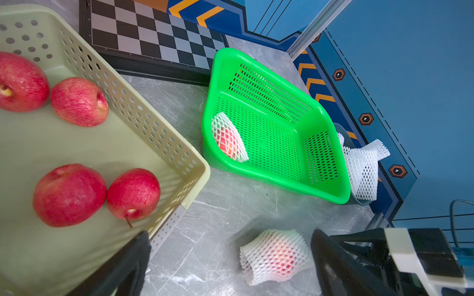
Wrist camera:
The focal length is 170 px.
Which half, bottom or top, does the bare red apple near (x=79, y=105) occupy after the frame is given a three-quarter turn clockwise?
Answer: bottom
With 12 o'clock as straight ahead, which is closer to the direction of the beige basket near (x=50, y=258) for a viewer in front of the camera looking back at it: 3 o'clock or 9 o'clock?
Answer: 3 o'clock
